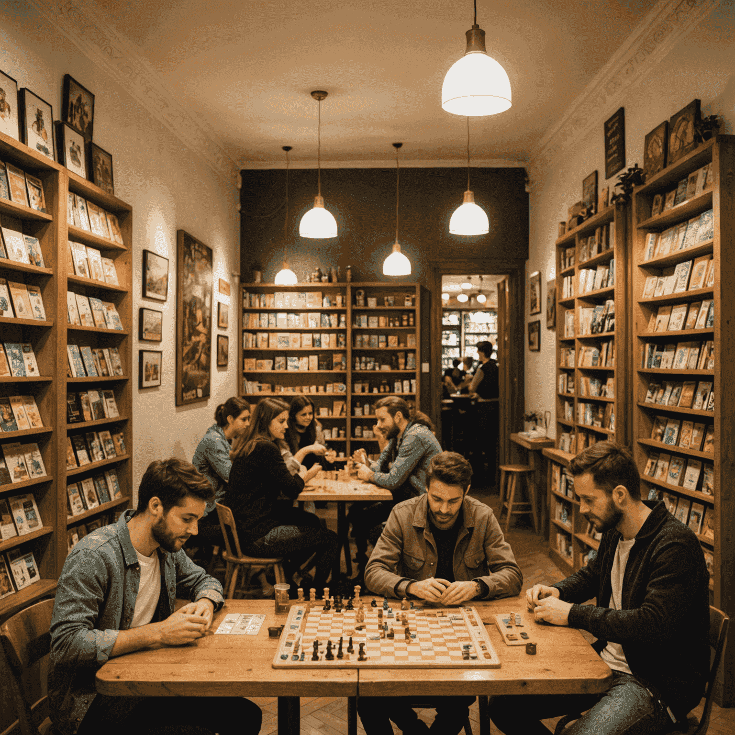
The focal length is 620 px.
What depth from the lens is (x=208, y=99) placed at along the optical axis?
18.7 feet

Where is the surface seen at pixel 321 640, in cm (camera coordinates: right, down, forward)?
(-15, 90, 204)

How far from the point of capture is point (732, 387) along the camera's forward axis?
10.4 ft

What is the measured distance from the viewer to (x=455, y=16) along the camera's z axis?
4215mm

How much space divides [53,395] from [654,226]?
381cm

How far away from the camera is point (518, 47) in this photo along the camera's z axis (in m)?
4.68

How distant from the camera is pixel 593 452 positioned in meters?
2.32

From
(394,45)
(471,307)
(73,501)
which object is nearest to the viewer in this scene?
(73,501)

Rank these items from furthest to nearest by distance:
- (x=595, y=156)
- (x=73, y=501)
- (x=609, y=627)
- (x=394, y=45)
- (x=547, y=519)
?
(x=547, y=519) → (x=595, y=156) → (x=394, y=45) → (x=73, y=501) → (x=609, y=627)

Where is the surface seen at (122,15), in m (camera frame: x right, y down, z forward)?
(-1.64, -2.36, 4.18)

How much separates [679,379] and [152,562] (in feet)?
11.0

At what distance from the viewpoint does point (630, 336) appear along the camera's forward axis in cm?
437

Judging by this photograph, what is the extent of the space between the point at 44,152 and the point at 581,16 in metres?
3.55

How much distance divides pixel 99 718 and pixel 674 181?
13.4 ft

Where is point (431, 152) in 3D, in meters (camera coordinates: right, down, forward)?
(0.76, -2.54, 7.38)

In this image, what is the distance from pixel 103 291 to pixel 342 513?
242 centimetres

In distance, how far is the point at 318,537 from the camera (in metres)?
4.26

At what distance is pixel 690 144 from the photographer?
3744 mm

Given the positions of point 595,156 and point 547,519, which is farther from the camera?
point 547,519

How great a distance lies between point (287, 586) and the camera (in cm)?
234

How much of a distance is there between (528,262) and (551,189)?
1.12 meters

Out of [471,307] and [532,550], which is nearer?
[532,550]
